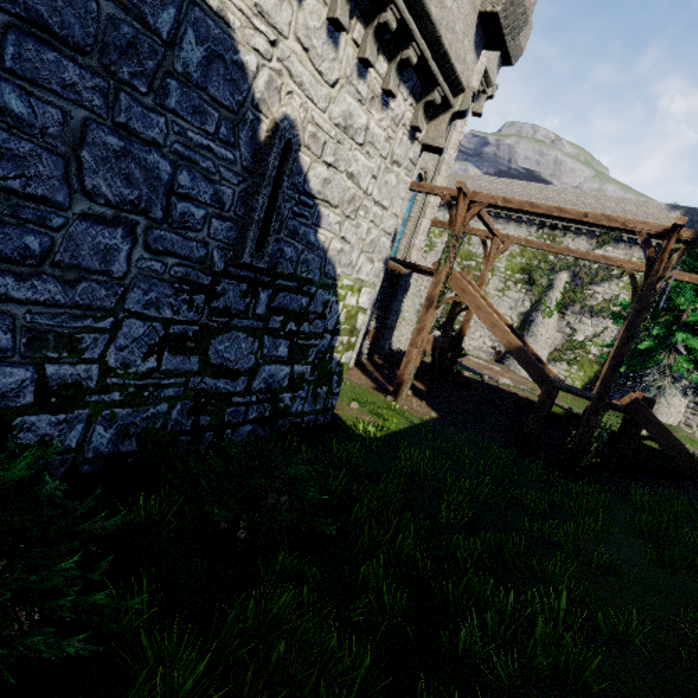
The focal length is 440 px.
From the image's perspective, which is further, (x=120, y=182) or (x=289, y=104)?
(x=289, y=104)

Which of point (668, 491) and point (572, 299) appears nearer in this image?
point (668, 491)

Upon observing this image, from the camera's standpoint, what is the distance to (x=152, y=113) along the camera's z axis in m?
5.08

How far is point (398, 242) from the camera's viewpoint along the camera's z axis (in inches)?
825

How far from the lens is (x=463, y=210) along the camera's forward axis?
52.4 feet

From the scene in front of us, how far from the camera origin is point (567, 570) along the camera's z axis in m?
7.35

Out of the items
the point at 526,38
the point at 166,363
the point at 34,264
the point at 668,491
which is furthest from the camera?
the point at 526,38

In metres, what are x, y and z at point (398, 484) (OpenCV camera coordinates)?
(0.99, 2.80, 9.14)

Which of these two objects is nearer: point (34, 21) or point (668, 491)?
point (34, 21)

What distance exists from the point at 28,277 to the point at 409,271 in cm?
1824

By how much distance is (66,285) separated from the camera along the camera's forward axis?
192 inches

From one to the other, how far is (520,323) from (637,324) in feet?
95.1

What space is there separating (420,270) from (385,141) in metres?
10.7

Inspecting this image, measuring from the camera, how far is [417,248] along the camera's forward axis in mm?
21295

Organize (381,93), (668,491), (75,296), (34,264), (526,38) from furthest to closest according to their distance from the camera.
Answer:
(526,38)
(668,491)
(381,93)
(75,296)
(34,264)

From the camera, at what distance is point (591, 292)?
39068 millimetres

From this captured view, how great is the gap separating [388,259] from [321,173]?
11212 millimetres

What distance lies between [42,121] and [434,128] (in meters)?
8.57

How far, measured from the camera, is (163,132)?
5270mm

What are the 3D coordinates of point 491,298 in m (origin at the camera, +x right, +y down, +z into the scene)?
(13.24, -4.70, 42.85)

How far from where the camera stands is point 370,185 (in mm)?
9468

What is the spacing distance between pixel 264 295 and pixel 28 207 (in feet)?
12.8

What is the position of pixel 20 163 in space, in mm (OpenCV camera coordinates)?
(-3158, -1775, 4155)
